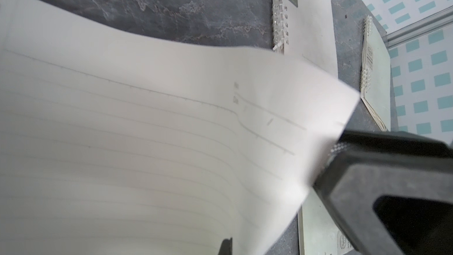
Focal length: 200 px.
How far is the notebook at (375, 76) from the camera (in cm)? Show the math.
Physical span ≈ 22.7 cm
Opposite edges: (375, 25), (375, 121)
Span in the image = 121 - 25 = 96 px
Distance from the camera = focal length · physical span / span in the image = 200 · 22.7 / 96 = 47.3 cm
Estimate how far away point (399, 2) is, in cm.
49.6
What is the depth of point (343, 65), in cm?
34.4
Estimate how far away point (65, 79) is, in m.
0.10
